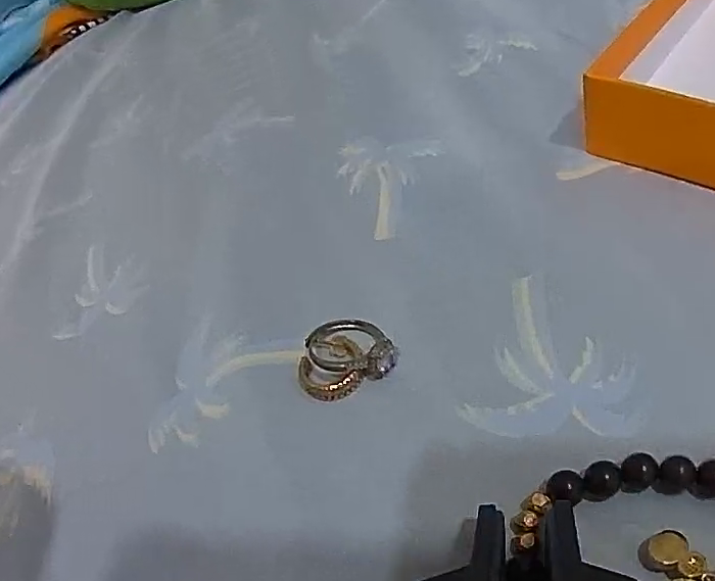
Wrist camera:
> Tell me the distance from the viewpoint to the spot at pixel (x=221, y=389). I need it in centimetres. Digits only.
17.2
> Estimate the distance between the camera and the spot at pixel (x=182, y=141). I need it in centimetres. Digits only.
27.9
> Please give distance of the spot at pixel (x=94, y=568) from the pale blue cloth located at (x=218, y=176). I need it in centimetres. Digits only.
15.4
> What's the camera depth reading for the pale blue cloth located at (x=218, y=176), in centimetres? Digits only.
24.8
> Distance between the spot at pixel (x=649, y=300) and the spot at pixel (x=250, y=569) please
I need it in centimetres. Digits only.
11.8
> Which is closest to the camera between the spot at pixel (x=640, y=179) and the spot at pixel (x=94, y=568)?
spot at pixel (x=94, y=568)
